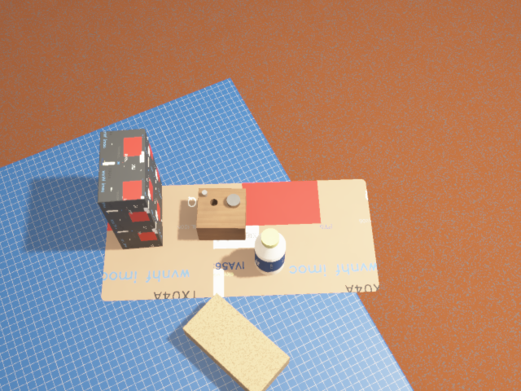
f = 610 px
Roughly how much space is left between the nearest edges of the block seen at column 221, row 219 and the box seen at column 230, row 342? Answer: About 11.2 cm
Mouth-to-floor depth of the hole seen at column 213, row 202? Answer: About 2.4 cm
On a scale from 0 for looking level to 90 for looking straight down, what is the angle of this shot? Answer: About 63°
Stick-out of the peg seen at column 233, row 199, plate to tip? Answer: About 1.0 cm
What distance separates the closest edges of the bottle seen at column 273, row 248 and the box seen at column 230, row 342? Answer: About 8.6 cm
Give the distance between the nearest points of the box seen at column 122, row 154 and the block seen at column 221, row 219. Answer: About 6.5 cm
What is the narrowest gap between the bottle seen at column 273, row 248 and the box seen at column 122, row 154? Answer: About 16.8 cm
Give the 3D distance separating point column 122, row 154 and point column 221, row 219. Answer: About 20.7 cm
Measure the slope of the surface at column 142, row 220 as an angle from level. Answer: About 90°
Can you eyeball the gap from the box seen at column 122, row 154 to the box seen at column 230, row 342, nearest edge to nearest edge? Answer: About 14.4 cm
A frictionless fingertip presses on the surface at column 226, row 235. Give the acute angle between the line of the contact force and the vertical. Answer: About 90°
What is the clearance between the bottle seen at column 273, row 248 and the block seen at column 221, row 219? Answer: About 3.3 cm
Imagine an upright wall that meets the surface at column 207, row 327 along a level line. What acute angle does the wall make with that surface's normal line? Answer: About 0°
